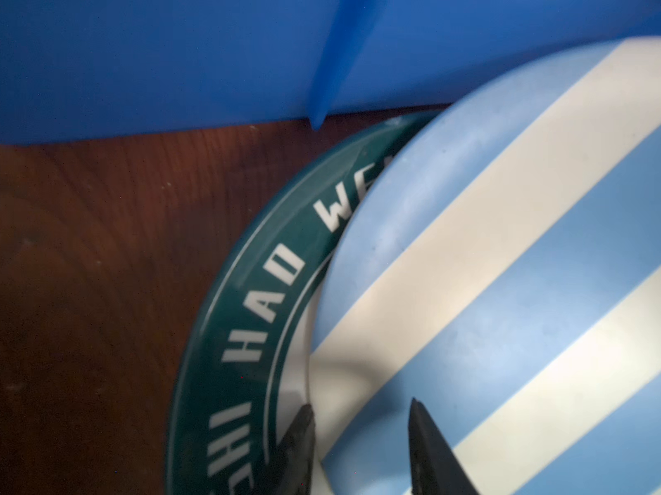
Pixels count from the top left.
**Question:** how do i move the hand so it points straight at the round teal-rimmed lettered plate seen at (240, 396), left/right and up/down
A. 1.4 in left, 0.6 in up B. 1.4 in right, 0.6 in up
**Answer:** A

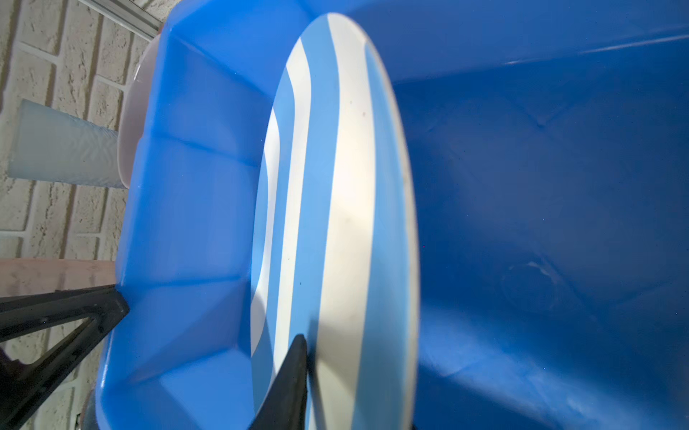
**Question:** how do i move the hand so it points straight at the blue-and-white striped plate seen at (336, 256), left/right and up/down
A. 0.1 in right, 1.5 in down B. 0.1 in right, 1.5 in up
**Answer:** B

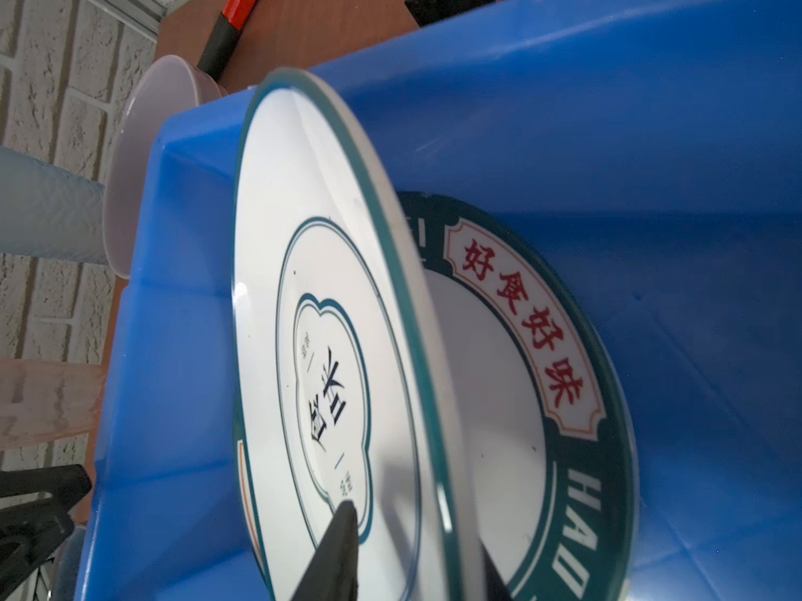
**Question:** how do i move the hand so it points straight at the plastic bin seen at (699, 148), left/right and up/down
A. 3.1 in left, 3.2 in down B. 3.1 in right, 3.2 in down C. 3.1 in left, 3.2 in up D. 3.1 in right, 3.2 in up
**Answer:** D

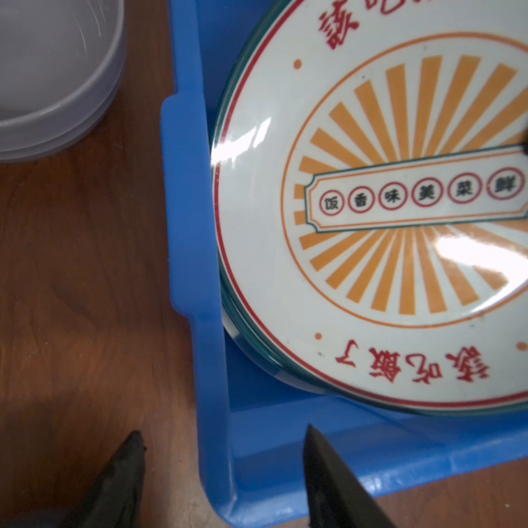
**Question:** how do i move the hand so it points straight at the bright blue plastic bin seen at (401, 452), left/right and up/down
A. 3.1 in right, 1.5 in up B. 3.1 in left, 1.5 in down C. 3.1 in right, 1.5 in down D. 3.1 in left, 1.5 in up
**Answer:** C

